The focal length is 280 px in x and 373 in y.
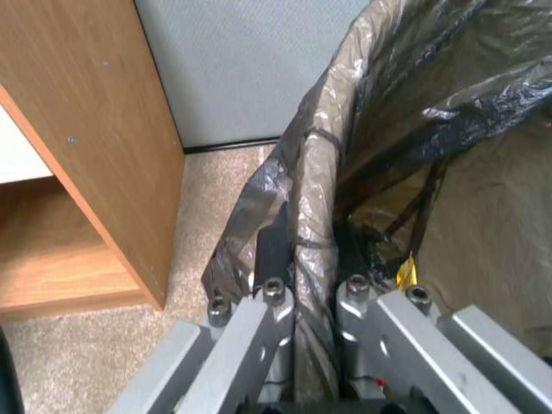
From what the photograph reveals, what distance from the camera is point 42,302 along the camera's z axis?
1.594 ft

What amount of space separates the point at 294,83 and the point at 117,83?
32.6cm

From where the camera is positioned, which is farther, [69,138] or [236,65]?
[236,65]

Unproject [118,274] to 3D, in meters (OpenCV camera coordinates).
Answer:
(-0.276, 0.087, 0.494)

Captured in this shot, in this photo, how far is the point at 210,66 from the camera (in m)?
0.558

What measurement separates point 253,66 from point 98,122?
0.967 ft

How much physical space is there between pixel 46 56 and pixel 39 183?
0.414m

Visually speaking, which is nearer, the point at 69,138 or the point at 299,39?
the point at 69,138

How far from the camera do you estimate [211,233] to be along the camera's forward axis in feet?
1.920

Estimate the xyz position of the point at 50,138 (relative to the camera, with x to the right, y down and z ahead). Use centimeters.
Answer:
(-23.8, -5.5, 29.7)

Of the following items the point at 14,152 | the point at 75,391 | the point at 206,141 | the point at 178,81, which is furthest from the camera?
the point at 206,141

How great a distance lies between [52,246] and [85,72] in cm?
31.0

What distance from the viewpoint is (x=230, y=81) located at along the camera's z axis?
58.1 cm

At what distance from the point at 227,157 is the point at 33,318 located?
446 millimetres

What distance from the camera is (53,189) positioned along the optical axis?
23.44 inches

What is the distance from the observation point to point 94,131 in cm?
36.7

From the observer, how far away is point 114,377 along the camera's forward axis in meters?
0.481

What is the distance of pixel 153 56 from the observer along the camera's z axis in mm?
541

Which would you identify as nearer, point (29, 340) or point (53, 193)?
point (29, 340)

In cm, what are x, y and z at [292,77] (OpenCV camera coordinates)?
(3.4, -20.0, 58.0)

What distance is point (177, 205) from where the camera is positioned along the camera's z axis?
62.2cm

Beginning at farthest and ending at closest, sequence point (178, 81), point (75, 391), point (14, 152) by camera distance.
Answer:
point (178, 81)
point (75, 391)
point (14, 152)

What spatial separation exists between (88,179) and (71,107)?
65 millimetres
